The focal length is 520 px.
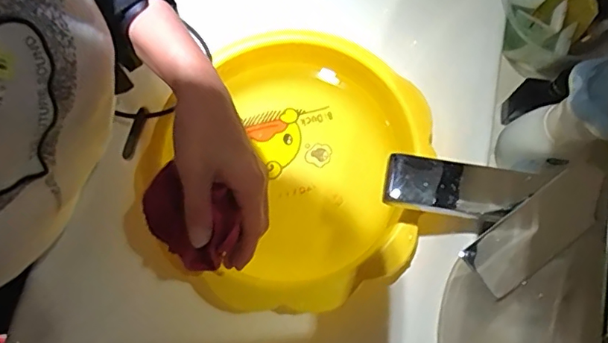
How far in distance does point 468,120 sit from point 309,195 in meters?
0.197

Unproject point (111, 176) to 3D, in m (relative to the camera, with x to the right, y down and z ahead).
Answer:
(-0.206, 0.005, 0.552)

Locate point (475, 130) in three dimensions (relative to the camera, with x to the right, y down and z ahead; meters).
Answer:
(0.189, -0.045, 0.569)

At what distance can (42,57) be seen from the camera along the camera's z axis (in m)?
0.304

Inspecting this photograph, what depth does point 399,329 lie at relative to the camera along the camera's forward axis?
50.9 centimetres

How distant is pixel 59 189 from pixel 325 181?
0.997 feet

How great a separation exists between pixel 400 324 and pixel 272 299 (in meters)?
0.132

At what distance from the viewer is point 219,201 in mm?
396

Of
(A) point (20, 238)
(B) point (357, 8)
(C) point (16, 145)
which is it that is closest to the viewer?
(C) point (16, 145)

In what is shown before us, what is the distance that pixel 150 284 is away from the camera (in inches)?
21.59

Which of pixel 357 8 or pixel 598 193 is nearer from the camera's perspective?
pixel 598 193

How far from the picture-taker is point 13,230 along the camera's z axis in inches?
13.08

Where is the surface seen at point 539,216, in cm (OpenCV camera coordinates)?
(24.8, 4.8, 54.4)

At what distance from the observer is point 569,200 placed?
0.511 m

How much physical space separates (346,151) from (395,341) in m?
0.216

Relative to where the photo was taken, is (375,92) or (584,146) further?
(375,92)

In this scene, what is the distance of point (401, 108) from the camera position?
0.533 m

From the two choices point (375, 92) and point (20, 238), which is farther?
point (375, 92)

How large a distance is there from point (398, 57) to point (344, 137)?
4.61 inches

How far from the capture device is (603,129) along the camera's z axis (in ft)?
1.345

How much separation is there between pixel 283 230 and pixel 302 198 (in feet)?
0.139

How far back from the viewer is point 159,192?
0.406 m

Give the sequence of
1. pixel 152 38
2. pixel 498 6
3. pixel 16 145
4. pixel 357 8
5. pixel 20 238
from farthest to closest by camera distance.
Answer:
1. pixel 357 8
2. pixel 498 6
3. pixel 152 38
4. pixel 20 238
5. pixel 16 145
